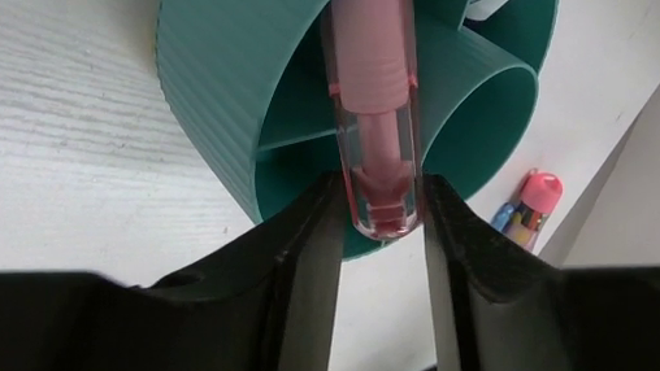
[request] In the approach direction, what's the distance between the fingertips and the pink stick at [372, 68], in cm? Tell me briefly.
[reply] About 1.7 cm, forward only.
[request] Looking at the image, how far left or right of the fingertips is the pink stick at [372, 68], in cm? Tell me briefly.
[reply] 0.2 cm to the left, approximately.
